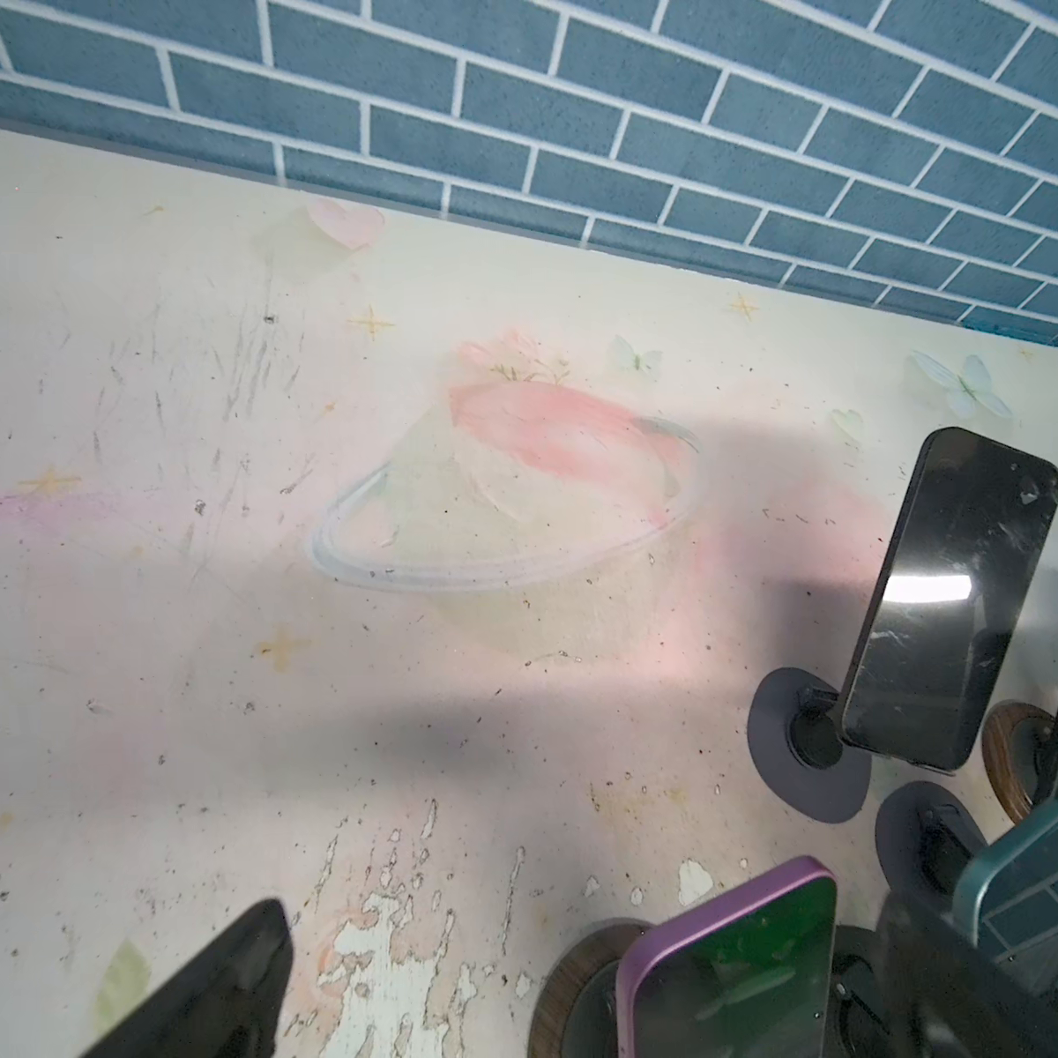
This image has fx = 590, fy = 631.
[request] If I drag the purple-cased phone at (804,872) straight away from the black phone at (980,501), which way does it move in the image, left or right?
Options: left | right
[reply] left
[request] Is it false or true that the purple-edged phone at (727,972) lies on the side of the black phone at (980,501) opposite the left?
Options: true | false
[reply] false
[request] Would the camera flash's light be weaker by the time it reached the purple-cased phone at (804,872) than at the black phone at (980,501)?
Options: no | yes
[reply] no
